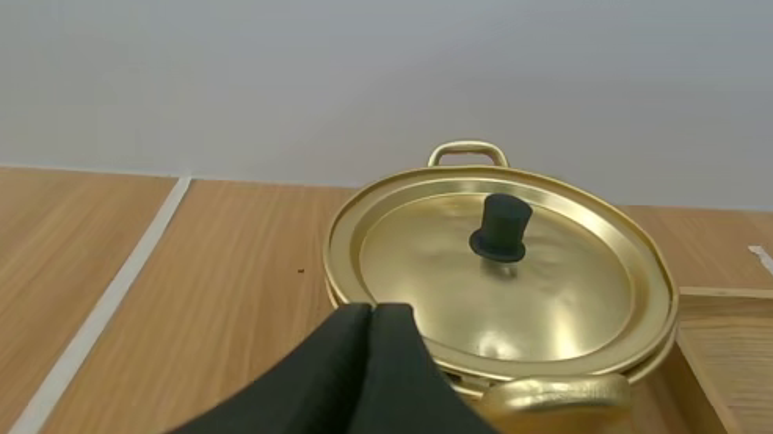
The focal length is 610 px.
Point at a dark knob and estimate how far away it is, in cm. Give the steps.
Position in the image: (497, 242)
Edge pixels: (492, 260), (513, 196)
Span in pixels = √((513 - 492)² + (260 - 196)²) = 67 px
True span ≈ 3.2 cm
Distance = focal length × true span / span in pixels = 610 × 3.2 / 67 = 29.1 cm
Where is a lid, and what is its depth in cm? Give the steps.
Position in the image: (526, 278)
Edge pixels: (353, 197), (656, 351)
Span in pixels = √((656 - 353)² + (351 - 197)²) = 340 px
True span ≈ 16.7 cm
Distance = focal length × true span / span in pixels = 610 × 16.7 / 340 = 30.0 cm
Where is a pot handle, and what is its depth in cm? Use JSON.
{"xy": [455, 148], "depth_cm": 37.7}
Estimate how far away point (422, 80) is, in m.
0.462
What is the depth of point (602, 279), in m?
0.293
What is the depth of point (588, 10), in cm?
44.4
